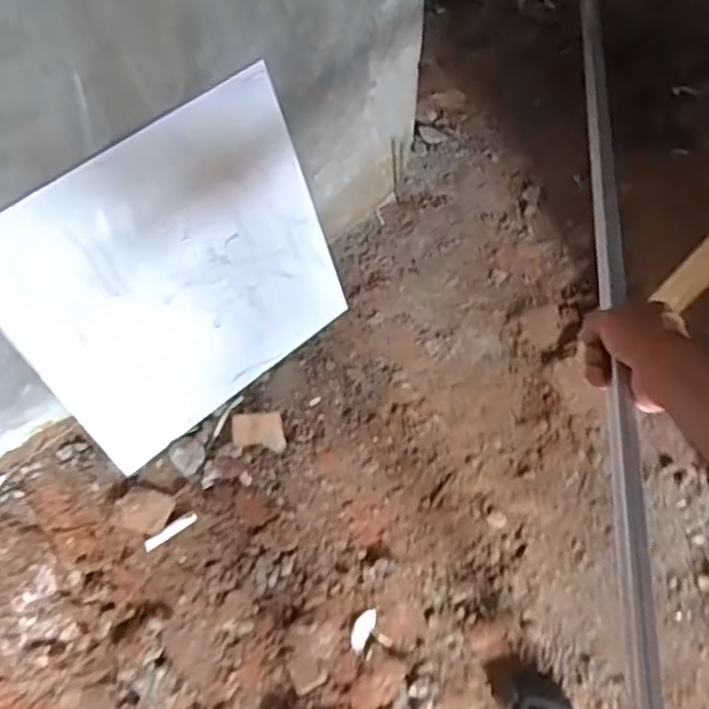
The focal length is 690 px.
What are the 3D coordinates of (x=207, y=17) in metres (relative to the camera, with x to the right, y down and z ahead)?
(-0.215, -0.493, 1.007)

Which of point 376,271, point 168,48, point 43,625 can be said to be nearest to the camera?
point 168,48

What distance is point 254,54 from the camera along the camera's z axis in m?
1.10

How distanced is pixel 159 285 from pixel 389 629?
29.18 inches

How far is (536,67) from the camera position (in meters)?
2.01

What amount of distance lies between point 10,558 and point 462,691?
0.86m

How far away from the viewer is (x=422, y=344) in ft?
5.01

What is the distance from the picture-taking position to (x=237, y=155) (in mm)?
1180

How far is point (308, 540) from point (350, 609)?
0.504 ft

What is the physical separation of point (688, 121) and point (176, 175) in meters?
1.47

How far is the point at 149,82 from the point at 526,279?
952mm

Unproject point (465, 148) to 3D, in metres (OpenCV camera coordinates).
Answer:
(0.282, -0.522, 1.748)

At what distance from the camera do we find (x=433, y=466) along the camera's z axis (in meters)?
1.41

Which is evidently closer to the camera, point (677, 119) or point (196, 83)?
point (196, 83)

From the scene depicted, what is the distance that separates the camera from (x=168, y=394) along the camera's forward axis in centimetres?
134.8

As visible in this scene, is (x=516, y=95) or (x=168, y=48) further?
(x=516, y=95)

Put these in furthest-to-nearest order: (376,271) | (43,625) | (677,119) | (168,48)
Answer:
(677,119) → (376,271) → (43,625) → (168,48)

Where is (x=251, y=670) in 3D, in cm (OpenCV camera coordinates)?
(-18.4, 56.4, 122.8)

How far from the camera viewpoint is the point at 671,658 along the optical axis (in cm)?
122.6

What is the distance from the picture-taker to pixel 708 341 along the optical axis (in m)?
1.46

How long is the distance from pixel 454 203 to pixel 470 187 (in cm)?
6.6

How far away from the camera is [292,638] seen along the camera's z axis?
1.23 meters
